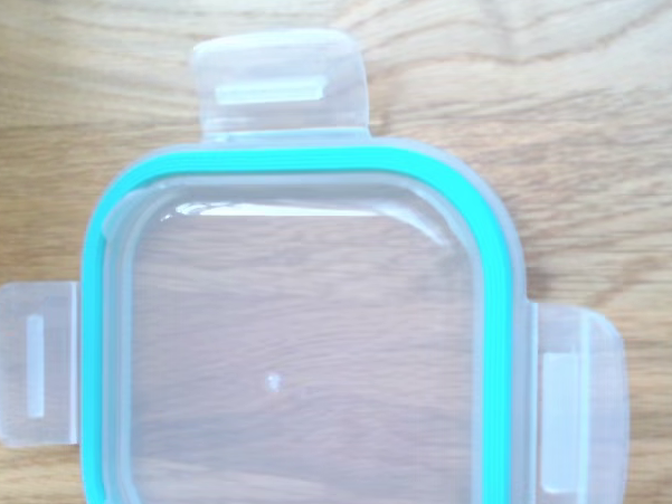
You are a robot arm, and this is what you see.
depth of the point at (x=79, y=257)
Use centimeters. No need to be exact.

Estimated at 21 centimeters.

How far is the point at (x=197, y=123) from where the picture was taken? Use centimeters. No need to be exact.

The point at (x=197, y=123) sits about 20 centimeters away.

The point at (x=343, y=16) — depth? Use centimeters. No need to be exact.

Its depth is about 18 centimeters.

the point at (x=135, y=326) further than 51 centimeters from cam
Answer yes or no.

no

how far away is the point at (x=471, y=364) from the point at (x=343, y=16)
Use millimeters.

Best guess: 98 millimeters.

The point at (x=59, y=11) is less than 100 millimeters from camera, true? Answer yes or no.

no

